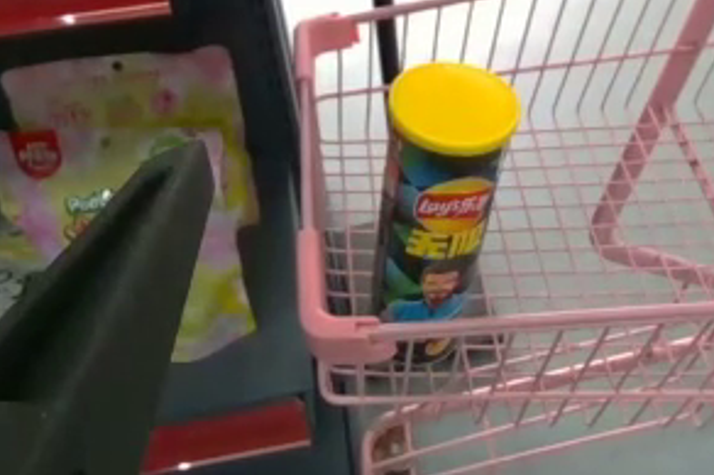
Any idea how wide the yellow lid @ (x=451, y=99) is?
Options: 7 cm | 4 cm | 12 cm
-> 7 cm
